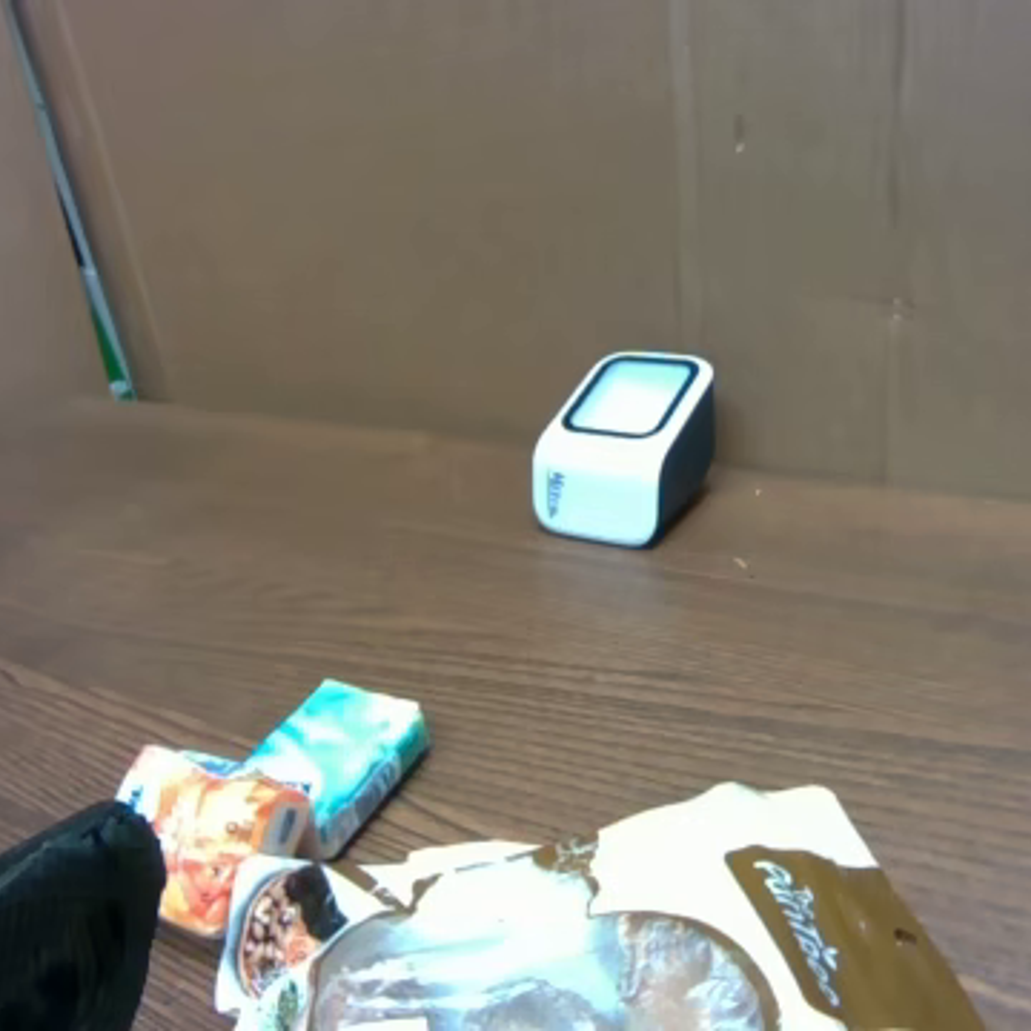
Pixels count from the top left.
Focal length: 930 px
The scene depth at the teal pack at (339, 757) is 37 centimeters.
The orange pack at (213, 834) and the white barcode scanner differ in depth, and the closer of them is the orange pack.
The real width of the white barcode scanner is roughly 12 centimeters.
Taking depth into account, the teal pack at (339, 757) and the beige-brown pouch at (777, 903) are 18 centimeters apart.
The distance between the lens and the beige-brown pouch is 29 centimeters.
